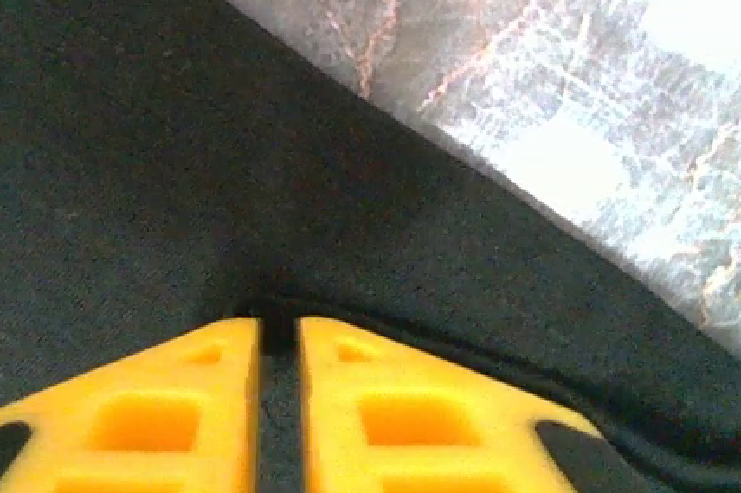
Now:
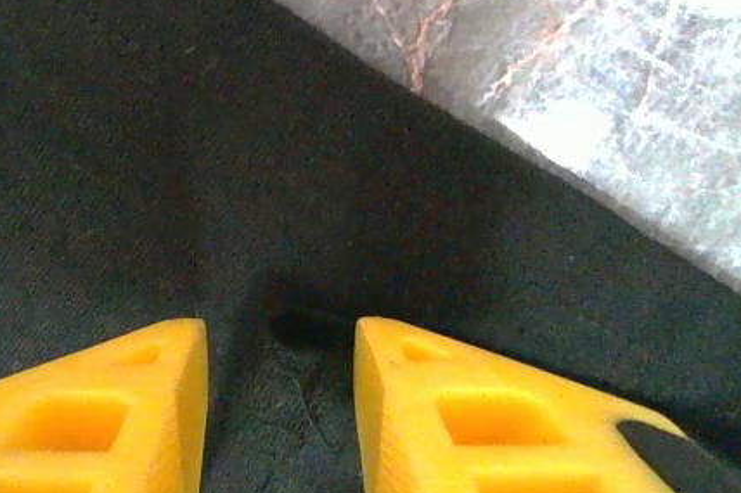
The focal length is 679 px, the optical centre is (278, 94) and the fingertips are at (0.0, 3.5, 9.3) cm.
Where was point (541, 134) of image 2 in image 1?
[472, 137]
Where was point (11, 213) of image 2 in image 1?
[3, 195]
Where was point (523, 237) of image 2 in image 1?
[455, 228]
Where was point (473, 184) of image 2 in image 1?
[412, 181]
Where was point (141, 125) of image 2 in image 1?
[122, 119]
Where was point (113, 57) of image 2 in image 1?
[101, 58]
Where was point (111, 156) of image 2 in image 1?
[95, 146]
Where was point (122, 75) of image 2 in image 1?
[107, 74]
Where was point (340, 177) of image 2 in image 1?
[295, 170]
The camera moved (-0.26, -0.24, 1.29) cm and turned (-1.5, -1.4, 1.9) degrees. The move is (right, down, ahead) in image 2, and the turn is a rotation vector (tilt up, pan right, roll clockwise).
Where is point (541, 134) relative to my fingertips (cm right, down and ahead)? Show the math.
In image 1: (472, 137)
Lens distortion: small
Without the rotation = (472, 137) rotated by (1.5, 1.4, -1.9) degrees = (491, 113)
Parallax in x = 491 − 541 = -50 px
Pixels from centre = 491 − 278 = 213 px
Depth = (focal length × move right − pixels from centre × move ahead) / parallax = (679 × (-0.26) − 213 × 1.29) / (-50) = (-176.54 − 274.77) / (-50) = -451.31 / (-50) = 9.0 cm
Right of the camera = (x − centre x) × depth / focal length = (541 − 278) × 9.0 / 679 = 3.5 cm
Down from the camera = (y − centre y) × depth / focal length = (134 − 94) × 9.0 / 679 = 0.5 cm
Offset = (right, down, depth) − fingertips = (3.5, 0.5, 9.0) − (0.0, 3.5, 9.3) = (3.5, -3.0, -0.3) cm
Is that point where the fingertips would close? no
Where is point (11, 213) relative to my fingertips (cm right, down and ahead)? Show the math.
In image 1: (3, 195)
Lens distortion: small
Without the rotation = (3, 195) rotated by (1.5, 1.4, -1.9) degrees = (26, 185)
Parallax in y = 185 − 213 = -28 px
Pixels from centre = 185 − 94 = 91 px
Depth = (focal length × move down − pixels from centre × move ahead) / parallax = (679 × (-0.24) − 91 × 1.29) / (-28) = (-162.96 − 117.39) / (-28) = -280.35 / (-28) = 10.0 cm
Right of the camera = (x − centre x) × depth / focal length = (11 − 278) × 10.0 / 679 = -3.9 cm
Down from the camera = (y − centre y) × depth / focal length = (213 − 94) × 10.0 / 679 = 1.8 cm
Offset = (right, down, depth) − fingertips = (-3.9, 1.8, 10.0) − (0.0, 3.5, 9.3) = (-3.9, -1.7, 0.7) cm
Is that point where the fingertips would close? maybe
